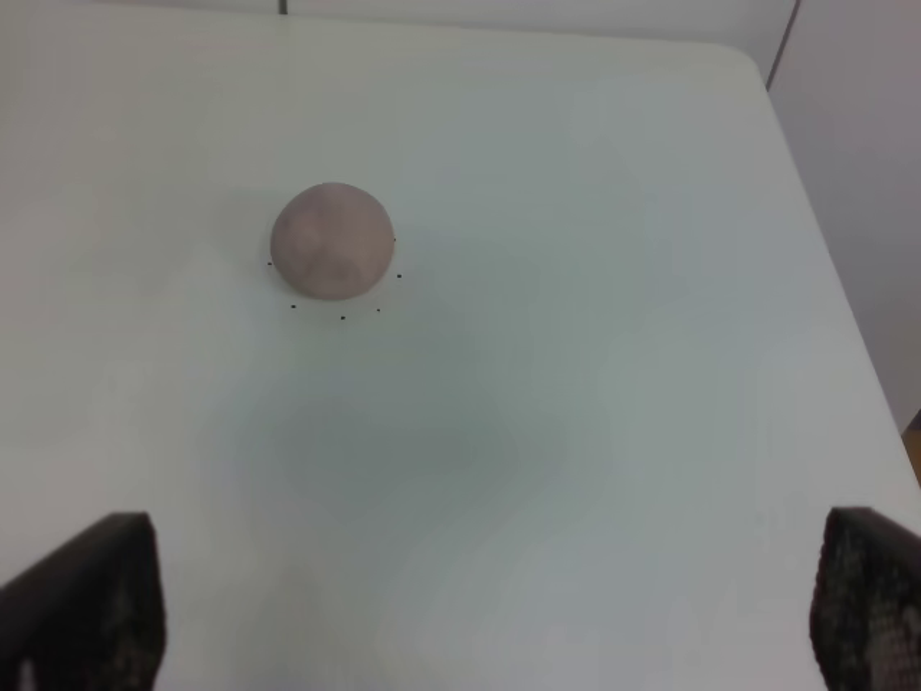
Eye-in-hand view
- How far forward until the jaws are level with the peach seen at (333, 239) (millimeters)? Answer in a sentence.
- Depth-wise, along the approach, the peach seen at (333, 239) lies in front of the fingers by 365mm.
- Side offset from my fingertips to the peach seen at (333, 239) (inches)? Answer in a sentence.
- The left/right gap between the gripper fingers and the peach seen at (333, 239) measures 3in to the left.
